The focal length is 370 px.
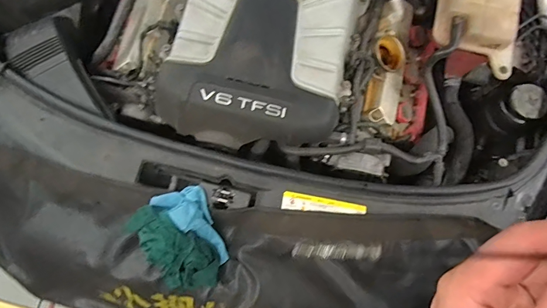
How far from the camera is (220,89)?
24.62 inches

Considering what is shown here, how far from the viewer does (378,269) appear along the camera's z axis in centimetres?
60.7

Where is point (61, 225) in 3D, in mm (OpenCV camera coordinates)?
(-372, 125, 642)

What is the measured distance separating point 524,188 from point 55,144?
0.824 meters

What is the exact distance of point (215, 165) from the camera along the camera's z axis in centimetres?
61.8

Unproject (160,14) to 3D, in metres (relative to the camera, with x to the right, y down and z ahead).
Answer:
(-0.238, -0.293, 0.767)

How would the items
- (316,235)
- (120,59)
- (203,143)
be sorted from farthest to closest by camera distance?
1. (120,59)
2. (203,143)
3. (316,235)

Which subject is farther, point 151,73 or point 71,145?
point 151,73

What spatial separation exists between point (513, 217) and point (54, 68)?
0.832 meters

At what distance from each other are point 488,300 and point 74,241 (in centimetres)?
65.0

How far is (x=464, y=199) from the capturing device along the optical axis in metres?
0.620

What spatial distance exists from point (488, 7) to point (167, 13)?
620 mm

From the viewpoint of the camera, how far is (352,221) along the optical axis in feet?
2.028

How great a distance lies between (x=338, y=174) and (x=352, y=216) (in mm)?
129

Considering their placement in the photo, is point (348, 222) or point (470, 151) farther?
point (470, 151)

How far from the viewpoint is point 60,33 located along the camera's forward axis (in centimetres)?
68.8

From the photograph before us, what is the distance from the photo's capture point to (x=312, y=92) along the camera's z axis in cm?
63.9

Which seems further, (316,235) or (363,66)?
(363,66)

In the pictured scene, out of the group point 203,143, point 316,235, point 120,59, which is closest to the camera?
point 316,235

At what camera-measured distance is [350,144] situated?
684 mm

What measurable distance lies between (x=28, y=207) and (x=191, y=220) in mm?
313

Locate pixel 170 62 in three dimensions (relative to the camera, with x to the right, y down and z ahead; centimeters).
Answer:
(-18.5, -16.4, 65.8)

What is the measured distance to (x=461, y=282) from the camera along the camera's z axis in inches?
7.14
